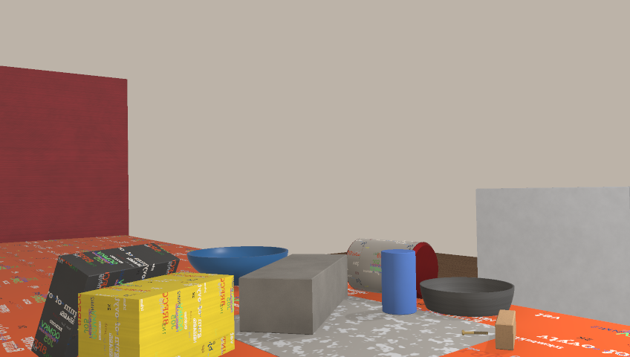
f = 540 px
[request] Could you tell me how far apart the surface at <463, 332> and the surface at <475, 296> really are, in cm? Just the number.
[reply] 8.0
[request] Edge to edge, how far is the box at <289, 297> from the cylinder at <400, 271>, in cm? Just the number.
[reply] 5.6
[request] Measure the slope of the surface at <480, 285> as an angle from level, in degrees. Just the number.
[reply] 79
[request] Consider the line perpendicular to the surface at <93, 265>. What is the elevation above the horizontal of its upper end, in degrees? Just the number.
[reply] 66
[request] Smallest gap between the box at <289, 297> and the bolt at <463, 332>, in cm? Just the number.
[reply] 14.4
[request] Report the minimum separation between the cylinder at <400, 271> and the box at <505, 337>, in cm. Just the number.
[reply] 11.2
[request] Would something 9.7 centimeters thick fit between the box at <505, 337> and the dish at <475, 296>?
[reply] No.
